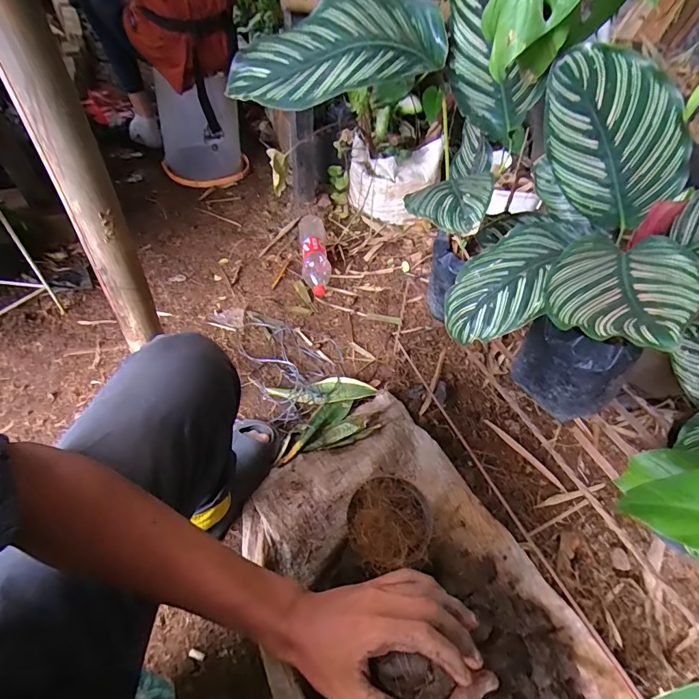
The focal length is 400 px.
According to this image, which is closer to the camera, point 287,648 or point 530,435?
point 287,648

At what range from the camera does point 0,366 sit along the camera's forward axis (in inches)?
38.16

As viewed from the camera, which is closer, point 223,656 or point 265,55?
point 265,55

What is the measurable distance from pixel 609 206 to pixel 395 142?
0.99 metres

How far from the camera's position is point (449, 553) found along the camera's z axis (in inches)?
29.17

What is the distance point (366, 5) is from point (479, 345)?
80.1 centimetres

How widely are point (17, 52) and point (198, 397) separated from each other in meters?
0.40

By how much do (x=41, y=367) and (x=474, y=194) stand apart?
3.454ft

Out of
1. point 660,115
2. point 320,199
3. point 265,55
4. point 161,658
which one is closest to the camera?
point 660,115

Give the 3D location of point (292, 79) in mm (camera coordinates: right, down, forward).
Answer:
(-74, -348, 518)

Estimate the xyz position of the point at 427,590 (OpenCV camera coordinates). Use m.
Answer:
(0.063, 0.195, 0.324)

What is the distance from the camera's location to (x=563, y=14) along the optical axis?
0.37 m

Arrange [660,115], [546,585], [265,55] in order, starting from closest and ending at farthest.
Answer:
[660,115] < [265,55] < [546,585]

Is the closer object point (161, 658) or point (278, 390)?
point (161, 658)

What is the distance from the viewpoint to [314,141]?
1392 mm

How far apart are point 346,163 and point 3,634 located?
1.42 meters

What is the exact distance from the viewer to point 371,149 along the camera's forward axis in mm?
1366

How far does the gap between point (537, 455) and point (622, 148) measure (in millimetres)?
681

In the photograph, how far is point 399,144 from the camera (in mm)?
1352

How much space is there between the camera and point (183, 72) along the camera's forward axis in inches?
49.63

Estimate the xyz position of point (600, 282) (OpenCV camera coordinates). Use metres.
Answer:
(0.245, -0.066, 0.392)

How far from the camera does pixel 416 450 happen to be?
34.51 inches

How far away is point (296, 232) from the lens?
4.616 ft
